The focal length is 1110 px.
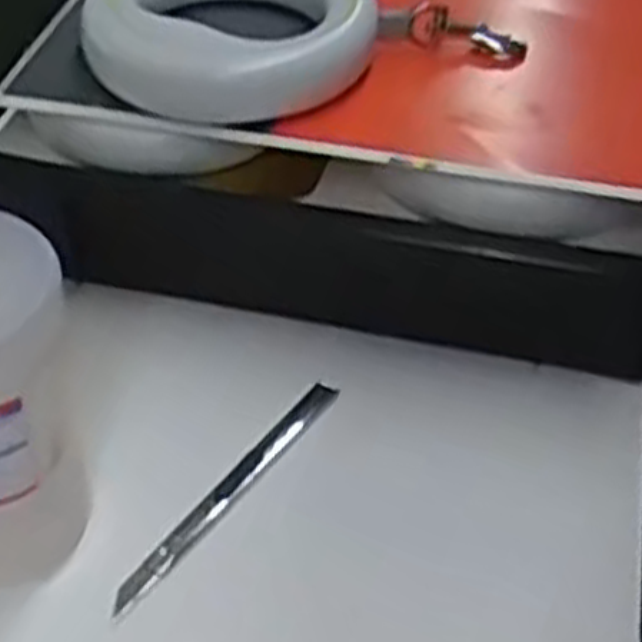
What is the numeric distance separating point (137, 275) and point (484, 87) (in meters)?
0.190

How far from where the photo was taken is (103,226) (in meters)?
0.517

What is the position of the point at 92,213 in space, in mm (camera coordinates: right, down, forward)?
(-107, -50, 515)

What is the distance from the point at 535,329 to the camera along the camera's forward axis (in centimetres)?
50.3

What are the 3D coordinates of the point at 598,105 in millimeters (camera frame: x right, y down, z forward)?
(179, -140, 759)

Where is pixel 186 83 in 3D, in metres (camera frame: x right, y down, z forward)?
(-0.058, -0.102, 0.480)

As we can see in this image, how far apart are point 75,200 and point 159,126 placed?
0.058 m

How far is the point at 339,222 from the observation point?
0.483m

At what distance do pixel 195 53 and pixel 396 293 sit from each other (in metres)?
0.135

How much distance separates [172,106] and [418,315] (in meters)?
0.142

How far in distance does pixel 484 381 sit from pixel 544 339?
0.040 m

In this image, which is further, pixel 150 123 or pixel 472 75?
pixel 472 75

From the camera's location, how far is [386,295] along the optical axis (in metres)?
0.502

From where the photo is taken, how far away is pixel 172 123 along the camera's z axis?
48.6 cm

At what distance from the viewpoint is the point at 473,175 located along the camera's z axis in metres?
0.466

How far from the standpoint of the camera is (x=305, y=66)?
1.561 ft

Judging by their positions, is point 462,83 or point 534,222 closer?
point 534,222

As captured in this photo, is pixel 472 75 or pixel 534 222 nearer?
pixel 534 222

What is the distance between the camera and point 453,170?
1.540ft

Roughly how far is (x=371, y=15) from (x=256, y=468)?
0.216 m

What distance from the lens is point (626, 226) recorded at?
1.564 ft
